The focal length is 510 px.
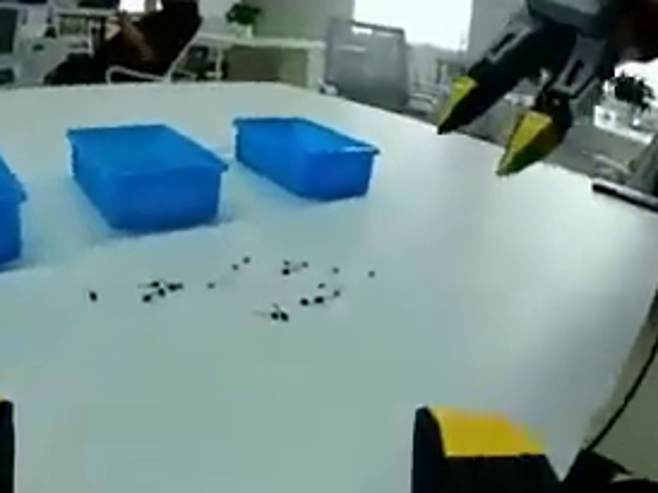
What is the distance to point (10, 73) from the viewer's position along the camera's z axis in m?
2.21

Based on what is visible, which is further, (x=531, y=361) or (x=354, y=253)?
(x=354, y=253)

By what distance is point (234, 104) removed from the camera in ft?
3.42

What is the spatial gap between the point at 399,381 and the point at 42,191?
39.0 centimetres

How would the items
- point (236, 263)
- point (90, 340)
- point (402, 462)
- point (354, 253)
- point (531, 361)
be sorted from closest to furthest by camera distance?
point (402, 462) < point (90, 340) < point (531, 361) < point (236, 263) < point (354, 253)

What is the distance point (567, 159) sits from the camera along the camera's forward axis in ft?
6.54

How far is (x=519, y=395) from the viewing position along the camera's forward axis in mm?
302

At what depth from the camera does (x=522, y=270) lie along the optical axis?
1.570 feet

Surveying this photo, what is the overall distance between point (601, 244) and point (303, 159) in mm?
401

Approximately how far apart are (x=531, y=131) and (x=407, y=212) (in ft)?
0.92

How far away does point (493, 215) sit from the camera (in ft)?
2.03

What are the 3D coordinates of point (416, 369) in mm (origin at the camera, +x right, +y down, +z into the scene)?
(58, 77, 314)

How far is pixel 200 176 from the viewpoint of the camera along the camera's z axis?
0.44 meters

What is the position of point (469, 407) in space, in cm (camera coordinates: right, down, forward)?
(8.8, 9.6, 28.6)

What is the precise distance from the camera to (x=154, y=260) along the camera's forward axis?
37.6 centimetres

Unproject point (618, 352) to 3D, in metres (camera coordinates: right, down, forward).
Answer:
(0.241, 0.091, 0.360)

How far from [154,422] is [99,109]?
2.499ft

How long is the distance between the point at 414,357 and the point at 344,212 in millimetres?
246

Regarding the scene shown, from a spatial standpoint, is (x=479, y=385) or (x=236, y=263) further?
(x=236, y=263)

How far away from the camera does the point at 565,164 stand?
6.581ft

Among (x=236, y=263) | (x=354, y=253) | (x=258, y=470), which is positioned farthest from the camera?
(x=354, y=253)

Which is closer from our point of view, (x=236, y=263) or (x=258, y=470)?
(x=258, y=470)

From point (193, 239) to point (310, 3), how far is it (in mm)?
4854
